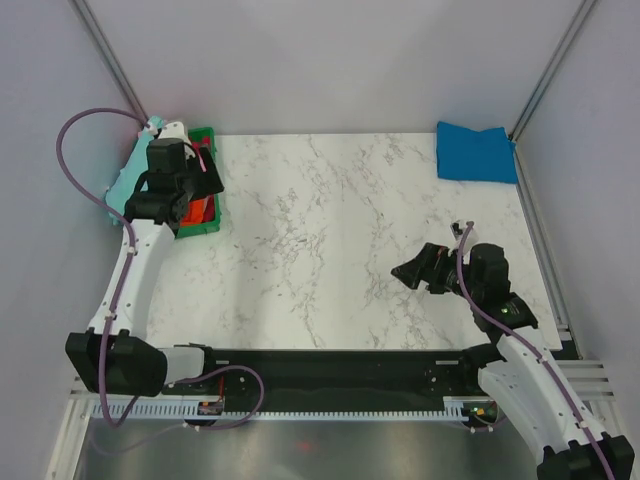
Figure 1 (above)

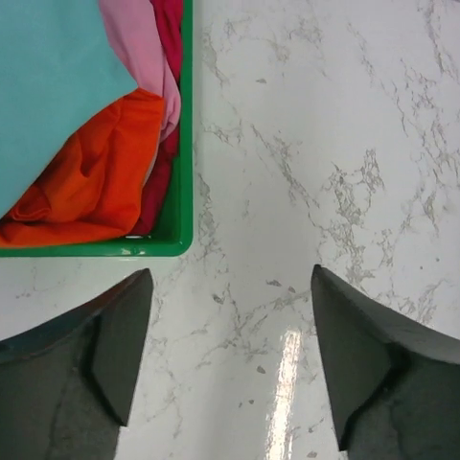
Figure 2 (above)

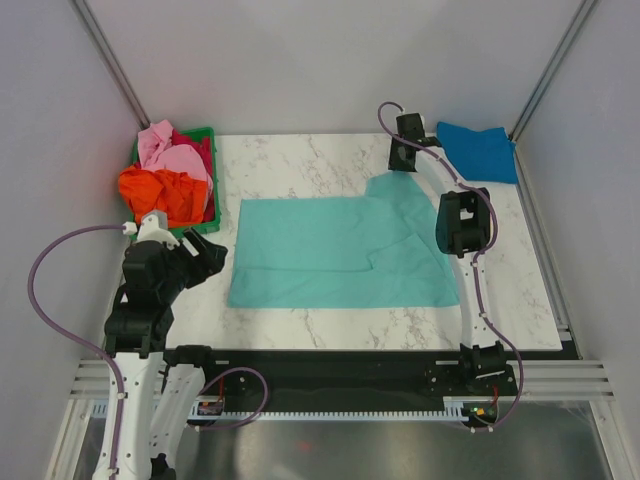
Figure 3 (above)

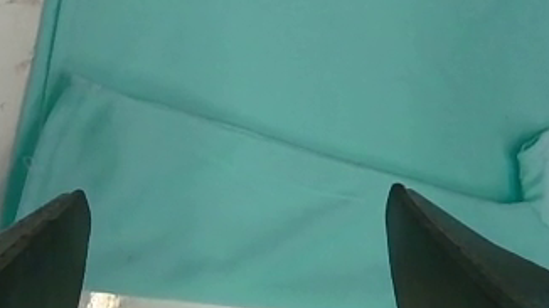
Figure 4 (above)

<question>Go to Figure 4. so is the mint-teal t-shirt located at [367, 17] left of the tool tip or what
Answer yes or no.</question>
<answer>No</answer>
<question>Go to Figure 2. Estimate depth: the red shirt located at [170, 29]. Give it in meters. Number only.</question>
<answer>0.349</answer>
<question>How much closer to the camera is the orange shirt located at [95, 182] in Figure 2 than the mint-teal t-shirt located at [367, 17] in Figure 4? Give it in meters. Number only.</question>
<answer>0.153</answer>
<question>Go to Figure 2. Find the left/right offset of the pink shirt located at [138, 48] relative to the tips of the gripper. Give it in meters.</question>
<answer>0.082 left</answer>
